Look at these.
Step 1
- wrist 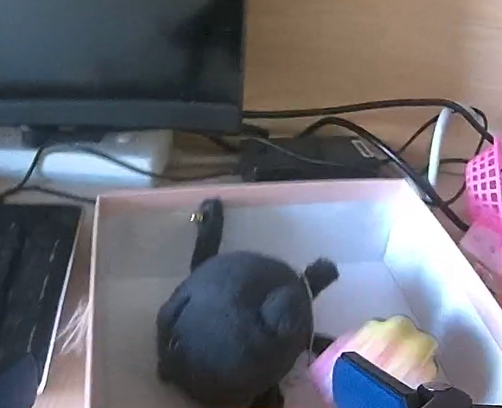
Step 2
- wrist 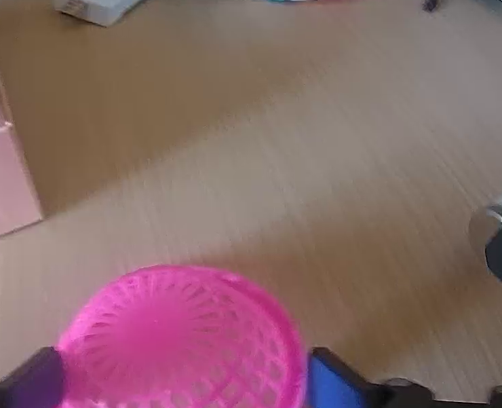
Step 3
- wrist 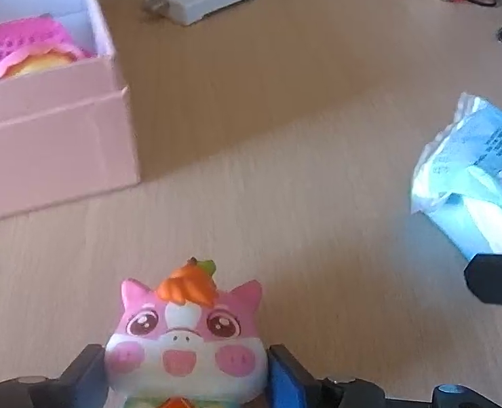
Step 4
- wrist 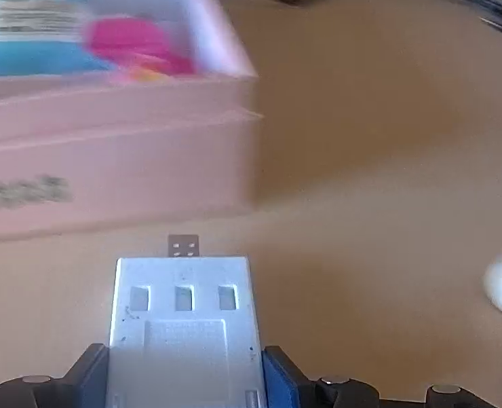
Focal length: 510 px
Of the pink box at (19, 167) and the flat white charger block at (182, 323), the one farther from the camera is the pink box.
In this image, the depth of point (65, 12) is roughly 9.3 in.
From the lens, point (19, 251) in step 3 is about 8.0 in away.
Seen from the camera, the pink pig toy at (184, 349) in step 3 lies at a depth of 5.3 in.
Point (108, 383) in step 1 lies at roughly 9.0 in from the camera.
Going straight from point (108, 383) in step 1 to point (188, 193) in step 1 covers 4.7 in.
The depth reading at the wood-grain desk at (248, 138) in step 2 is 9.6 in.
